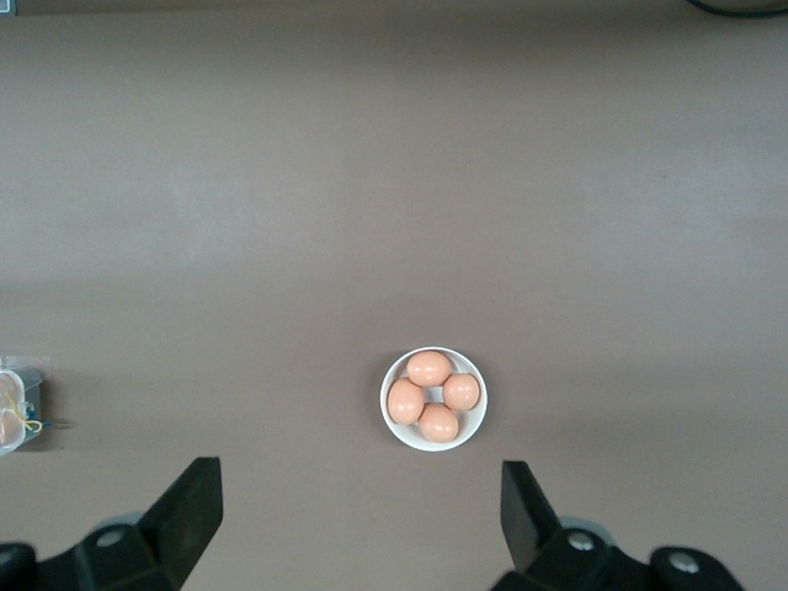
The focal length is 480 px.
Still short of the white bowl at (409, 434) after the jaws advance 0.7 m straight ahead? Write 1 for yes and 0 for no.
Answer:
0
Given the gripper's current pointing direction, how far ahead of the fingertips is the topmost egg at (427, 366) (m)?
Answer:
Approx. 0.359 m.
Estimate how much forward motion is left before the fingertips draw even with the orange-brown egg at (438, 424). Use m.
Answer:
Around 0.351 m forward.
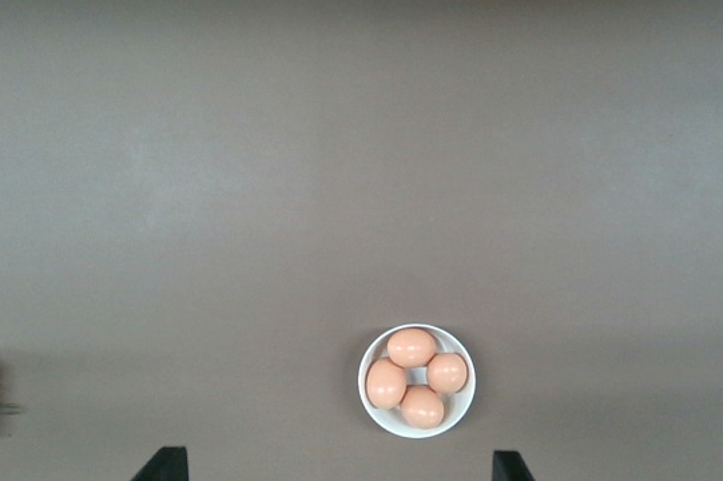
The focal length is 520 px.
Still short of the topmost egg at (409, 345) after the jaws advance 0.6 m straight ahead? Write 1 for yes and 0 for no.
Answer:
0
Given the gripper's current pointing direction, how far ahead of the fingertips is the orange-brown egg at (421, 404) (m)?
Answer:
Approx. 0.348 m.
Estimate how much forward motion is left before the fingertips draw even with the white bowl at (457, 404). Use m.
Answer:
Around 0.361 m forward.
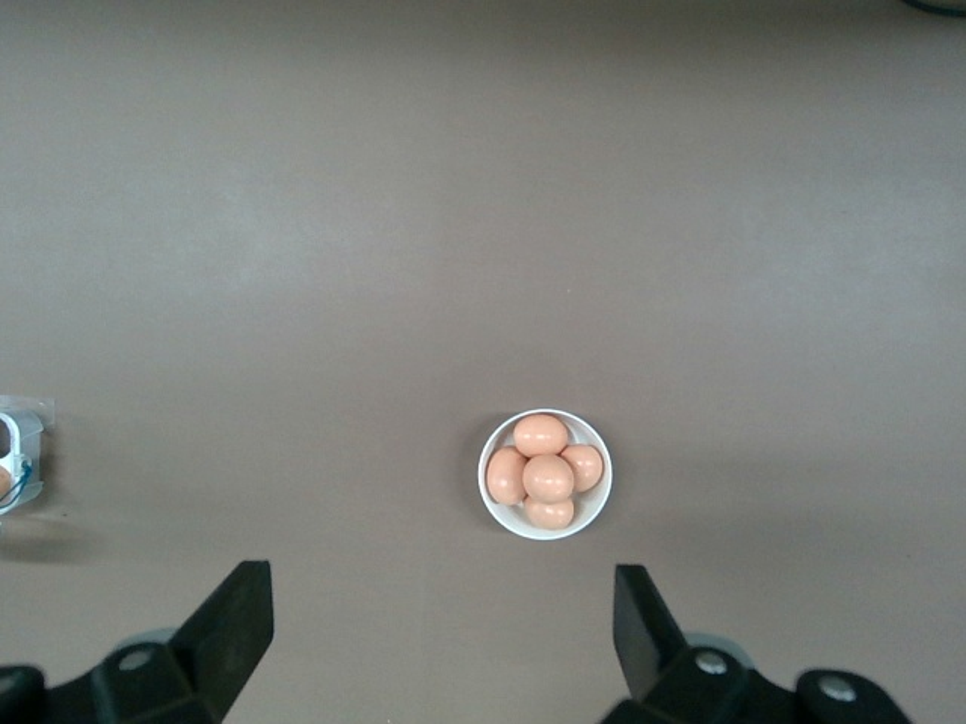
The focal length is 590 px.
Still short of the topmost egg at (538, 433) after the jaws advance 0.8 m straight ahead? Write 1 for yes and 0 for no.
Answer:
0
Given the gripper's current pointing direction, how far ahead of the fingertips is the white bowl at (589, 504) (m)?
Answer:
Approx. 0.355 m.
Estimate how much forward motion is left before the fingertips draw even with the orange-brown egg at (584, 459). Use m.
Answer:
Around 0.348 m forward.
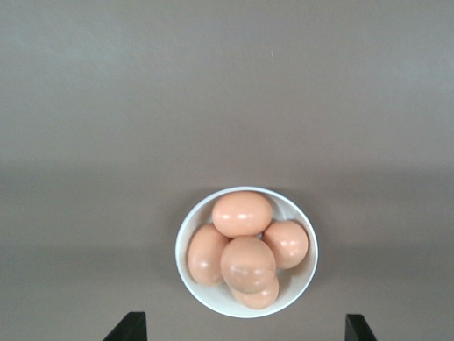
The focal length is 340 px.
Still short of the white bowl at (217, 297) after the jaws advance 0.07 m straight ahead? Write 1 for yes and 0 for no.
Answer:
1
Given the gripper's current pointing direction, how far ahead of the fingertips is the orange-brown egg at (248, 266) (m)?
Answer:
Approx. 0.086 m.
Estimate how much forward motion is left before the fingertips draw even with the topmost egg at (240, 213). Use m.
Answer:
Around 0.114 m forward.
